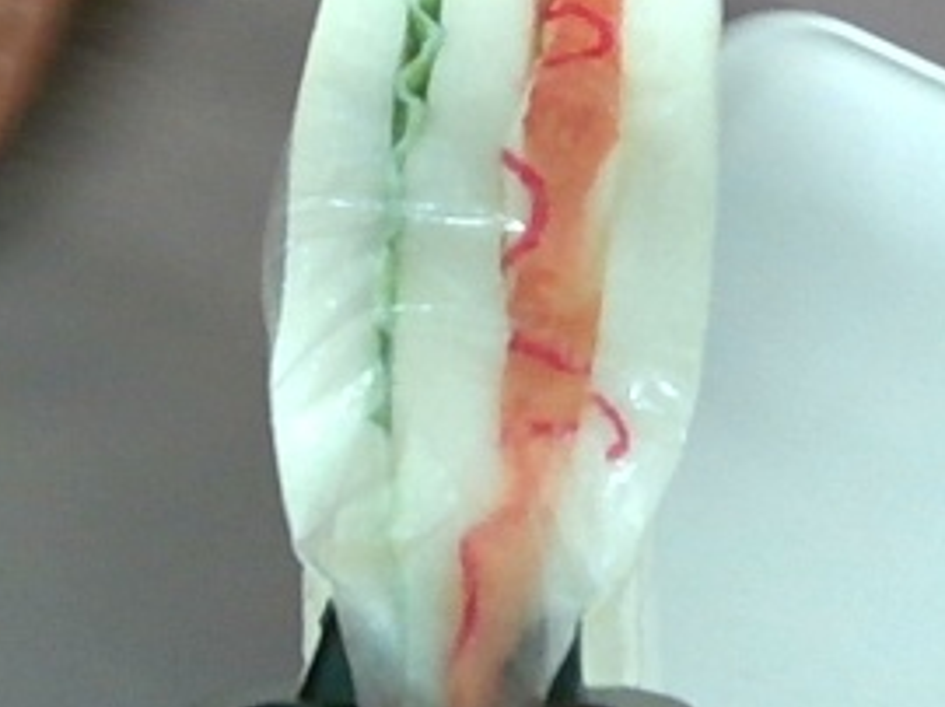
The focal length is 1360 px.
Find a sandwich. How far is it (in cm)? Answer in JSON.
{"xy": [495, 355], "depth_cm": 14.1}
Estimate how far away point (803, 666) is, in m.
0.386
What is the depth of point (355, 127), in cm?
15.2
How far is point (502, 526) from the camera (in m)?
0.135
